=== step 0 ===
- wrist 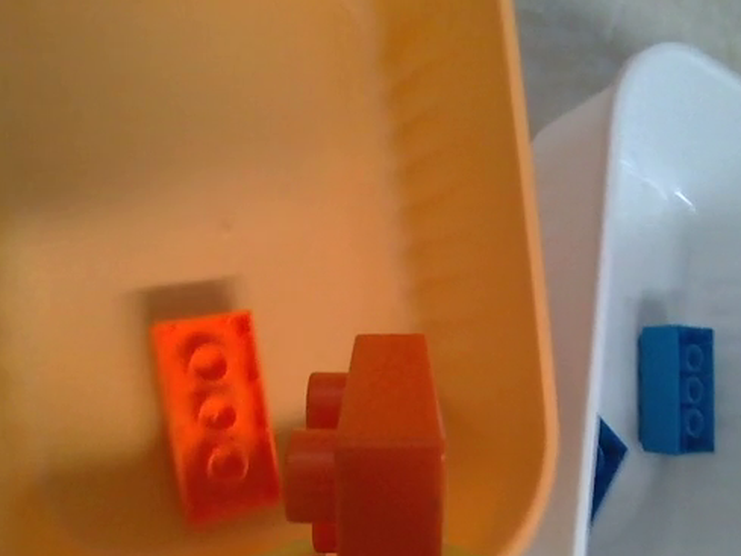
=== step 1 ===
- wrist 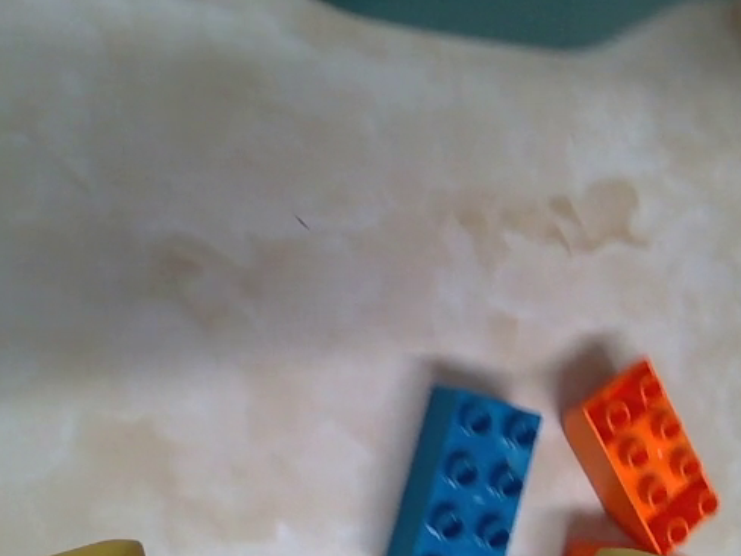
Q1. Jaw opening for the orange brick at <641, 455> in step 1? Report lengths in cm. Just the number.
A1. 3.6

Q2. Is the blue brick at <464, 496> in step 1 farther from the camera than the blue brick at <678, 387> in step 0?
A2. No

